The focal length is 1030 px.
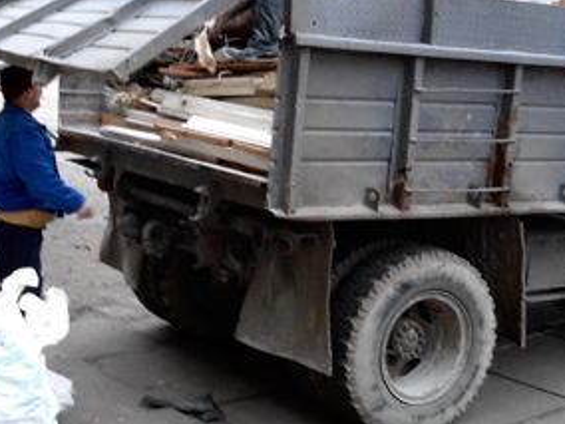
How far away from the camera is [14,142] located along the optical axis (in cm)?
493

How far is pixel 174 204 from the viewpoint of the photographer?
525cm

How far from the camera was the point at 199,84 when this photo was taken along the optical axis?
203 inches

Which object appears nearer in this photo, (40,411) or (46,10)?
(40,411)

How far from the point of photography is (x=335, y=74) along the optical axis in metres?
4.34

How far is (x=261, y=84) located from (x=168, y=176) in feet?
2.15

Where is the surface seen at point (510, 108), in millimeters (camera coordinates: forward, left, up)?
(4950, -1084, 493)

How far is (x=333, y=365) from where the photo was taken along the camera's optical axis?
15.5 feet

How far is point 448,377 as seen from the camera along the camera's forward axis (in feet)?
16.9

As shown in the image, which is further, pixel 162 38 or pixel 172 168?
pixel 172 168

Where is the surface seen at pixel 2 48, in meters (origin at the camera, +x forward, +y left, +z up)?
(4.63, 1.27, 0.74)

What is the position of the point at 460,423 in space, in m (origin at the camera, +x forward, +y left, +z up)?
(5.29, -0.91, -1.08)

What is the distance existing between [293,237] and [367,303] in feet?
1.64

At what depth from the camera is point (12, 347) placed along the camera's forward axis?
3.91 metres

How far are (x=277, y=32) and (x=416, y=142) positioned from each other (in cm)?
106

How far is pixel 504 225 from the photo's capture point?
5.32m

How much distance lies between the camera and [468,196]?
490 centimetres

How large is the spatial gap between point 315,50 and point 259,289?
121 cm

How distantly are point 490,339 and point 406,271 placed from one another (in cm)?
69

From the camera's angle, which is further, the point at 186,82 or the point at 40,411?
the point at 186,82

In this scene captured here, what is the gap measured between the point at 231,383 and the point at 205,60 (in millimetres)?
1775
